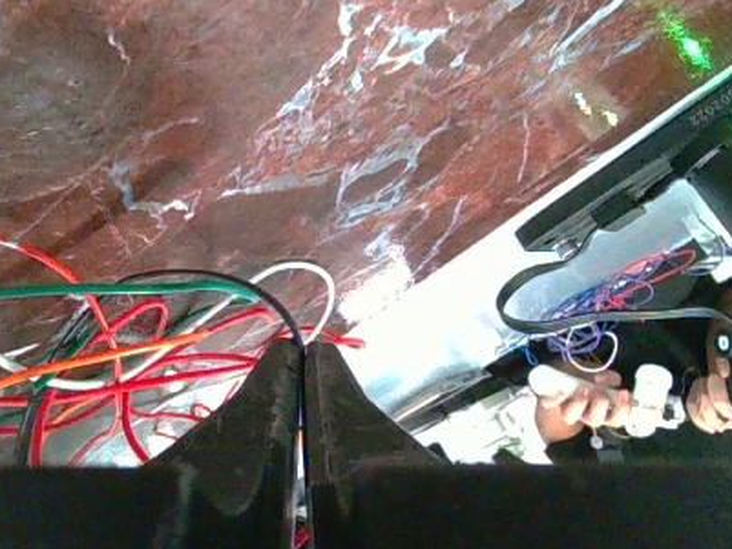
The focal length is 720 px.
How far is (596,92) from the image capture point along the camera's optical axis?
0.22m

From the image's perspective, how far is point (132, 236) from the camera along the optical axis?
15.1cm

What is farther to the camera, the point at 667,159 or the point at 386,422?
the point at 667,159

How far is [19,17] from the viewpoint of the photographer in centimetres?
8.6

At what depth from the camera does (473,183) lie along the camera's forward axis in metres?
0.24

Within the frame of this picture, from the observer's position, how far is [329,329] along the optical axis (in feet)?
1.05

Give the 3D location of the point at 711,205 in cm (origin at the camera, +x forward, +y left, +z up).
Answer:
(28.7, -13.3, 2.7)

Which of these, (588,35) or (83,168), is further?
(588,35)

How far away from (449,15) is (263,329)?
0.16 meters

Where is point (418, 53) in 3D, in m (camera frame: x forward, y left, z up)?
(0.145, -0.010, 0.044)

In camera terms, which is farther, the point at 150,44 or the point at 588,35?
the point at 588,35

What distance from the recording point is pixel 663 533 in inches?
1.28

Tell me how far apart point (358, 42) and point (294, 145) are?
0.03 m

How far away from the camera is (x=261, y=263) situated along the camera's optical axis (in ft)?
0.67

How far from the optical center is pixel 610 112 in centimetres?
24.5

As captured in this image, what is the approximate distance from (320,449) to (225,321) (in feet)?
0.49

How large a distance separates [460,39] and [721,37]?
0.425 ft
